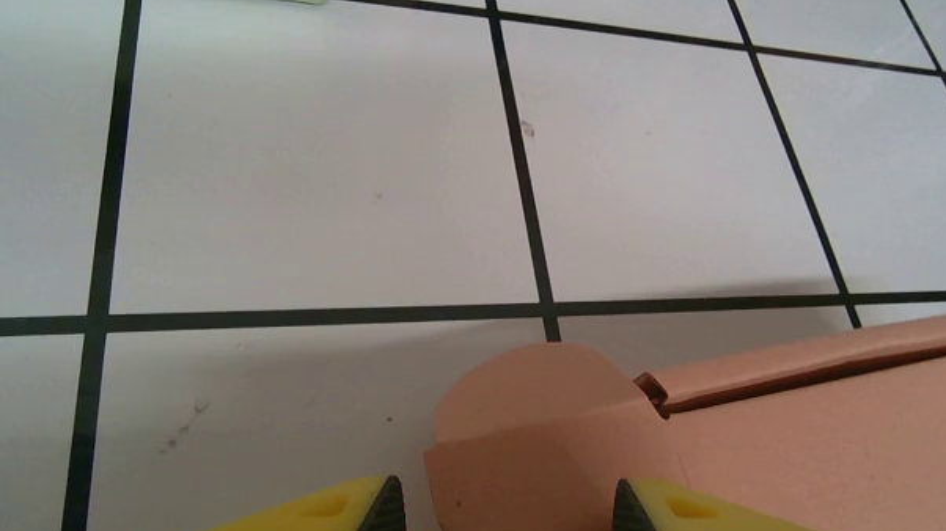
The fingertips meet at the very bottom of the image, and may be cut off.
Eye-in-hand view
- Distance of the pink box located at x=817, y=434 from the gripper fingertips?
- about 0.061m
